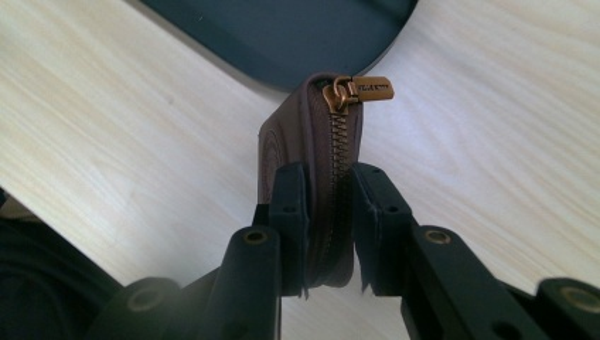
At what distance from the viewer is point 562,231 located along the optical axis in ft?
0.725

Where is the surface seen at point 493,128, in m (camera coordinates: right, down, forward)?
(0.138, -0.030, 0.218)

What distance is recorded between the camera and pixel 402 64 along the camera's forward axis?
0.219 meters

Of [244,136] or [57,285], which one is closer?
[244,136]

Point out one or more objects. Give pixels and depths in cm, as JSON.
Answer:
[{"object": "dark brown zip wallet", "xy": [312, 119], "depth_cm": 10.2}]

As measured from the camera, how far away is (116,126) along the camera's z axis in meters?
0.246

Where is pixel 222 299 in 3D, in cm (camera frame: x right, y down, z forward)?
(-1.3, 2.2, 5.2)

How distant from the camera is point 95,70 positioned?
24.3cm

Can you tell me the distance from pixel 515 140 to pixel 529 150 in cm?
1.2

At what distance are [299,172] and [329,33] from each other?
0.157m

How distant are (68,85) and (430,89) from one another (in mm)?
282

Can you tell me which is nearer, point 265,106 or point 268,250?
point 268,250

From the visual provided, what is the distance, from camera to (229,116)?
236mm

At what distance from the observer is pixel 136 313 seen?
53 mm

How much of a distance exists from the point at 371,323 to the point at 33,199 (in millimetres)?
301

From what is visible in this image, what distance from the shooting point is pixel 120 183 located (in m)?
0.250

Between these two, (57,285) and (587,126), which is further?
(57,285)

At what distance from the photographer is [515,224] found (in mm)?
224
